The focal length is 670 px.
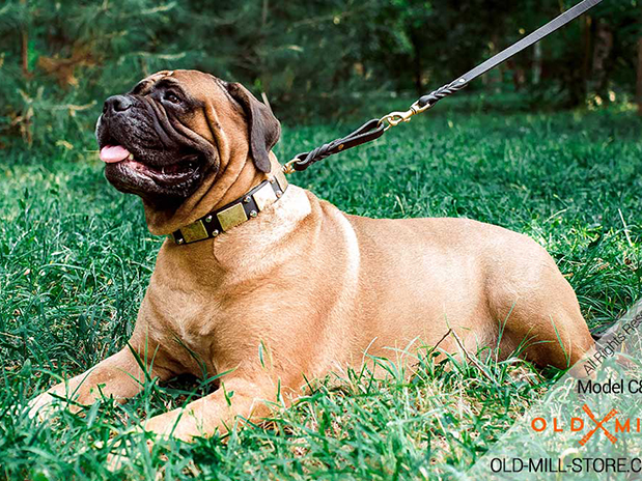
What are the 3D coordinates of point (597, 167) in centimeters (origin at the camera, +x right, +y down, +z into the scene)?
(259, -69, 635)

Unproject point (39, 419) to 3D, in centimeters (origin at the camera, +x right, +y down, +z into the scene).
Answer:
(-97, 61, 230)

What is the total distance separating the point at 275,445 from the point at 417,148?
601 centimetres

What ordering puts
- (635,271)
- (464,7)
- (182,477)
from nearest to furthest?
(182,477) < (635,271) < (464,7)

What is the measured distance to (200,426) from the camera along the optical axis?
2.22m

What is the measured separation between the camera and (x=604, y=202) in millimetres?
5098

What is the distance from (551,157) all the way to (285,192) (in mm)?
4907

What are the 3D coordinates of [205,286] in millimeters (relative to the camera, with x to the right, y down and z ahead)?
(-449, 180, 2620)

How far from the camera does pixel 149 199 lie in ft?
8.92

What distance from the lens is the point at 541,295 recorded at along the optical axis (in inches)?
118

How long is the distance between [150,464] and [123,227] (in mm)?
2788

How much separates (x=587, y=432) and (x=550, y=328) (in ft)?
2.34

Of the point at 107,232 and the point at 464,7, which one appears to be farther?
the point at 464,7

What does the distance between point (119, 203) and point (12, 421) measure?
3.38 meters

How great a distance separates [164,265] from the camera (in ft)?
9.13

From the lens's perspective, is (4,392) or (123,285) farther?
(123,285)

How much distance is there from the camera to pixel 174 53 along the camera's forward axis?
419 inches

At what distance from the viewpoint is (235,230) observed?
266cm

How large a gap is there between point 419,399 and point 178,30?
10.6 metres

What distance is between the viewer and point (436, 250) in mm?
3099

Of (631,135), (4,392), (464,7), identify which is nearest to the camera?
(4,392)

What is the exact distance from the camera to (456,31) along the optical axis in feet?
65.5
